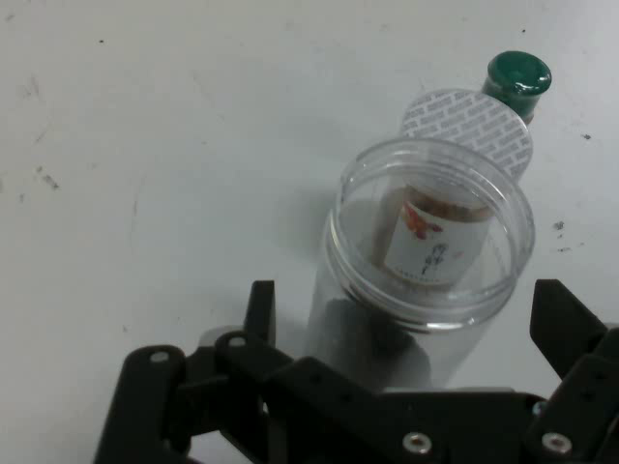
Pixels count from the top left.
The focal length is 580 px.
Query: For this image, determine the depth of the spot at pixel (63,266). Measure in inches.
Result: 14.0 in
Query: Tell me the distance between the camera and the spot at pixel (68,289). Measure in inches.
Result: 13.7 in
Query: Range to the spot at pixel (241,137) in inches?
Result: 16.8 in
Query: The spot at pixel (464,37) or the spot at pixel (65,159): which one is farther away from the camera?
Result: The spot at pixel (464,37)
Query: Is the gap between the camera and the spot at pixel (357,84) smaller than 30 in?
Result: Yes
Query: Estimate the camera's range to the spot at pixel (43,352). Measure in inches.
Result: 12.8 in
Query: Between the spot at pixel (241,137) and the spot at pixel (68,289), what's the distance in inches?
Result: 6.3 in
